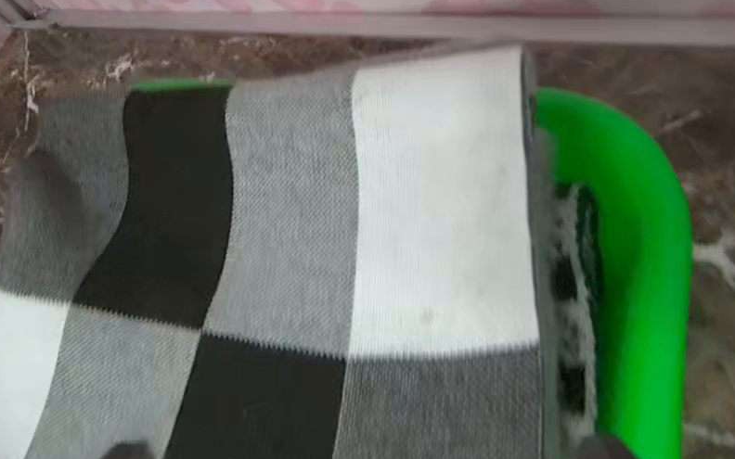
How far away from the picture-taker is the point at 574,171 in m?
0.29

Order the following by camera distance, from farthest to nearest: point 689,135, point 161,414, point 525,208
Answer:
point 689,135 > point 161,414 > point 525,208

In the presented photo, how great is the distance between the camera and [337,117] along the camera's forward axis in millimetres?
281

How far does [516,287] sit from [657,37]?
24.4 cm

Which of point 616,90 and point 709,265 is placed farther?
point 616,90

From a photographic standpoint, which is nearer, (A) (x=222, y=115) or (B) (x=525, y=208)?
(B) (x=525, y=208)

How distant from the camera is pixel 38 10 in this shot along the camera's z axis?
715mm

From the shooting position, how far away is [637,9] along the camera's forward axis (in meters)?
0.41

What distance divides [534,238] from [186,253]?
0.17 metres

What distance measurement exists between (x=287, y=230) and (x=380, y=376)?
78 mm

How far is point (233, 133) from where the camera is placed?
1.022 feet

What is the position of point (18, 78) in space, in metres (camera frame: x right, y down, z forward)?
(-0.379, -0.155, 0.651)

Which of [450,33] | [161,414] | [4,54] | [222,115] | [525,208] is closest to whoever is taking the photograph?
[525,208]

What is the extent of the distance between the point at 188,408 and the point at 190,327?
0.109ft

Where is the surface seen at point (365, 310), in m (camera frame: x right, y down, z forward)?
(-0.001, 0.029, 0.269)

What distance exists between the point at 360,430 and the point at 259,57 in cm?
35.2

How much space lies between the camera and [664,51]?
0.38 m

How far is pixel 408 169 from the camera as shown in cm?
26.3

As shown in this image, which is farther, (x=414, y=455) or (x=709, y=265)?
(x=709, y=265)

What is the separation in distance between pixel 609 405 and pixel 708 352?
99mm

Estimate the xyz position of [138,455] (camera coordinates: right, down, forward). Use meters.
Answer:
(-0.033, 0.029, 0.095)

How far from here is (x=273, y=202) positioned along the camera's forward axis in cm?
30.3

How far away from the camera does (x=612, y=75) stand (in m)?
0.39
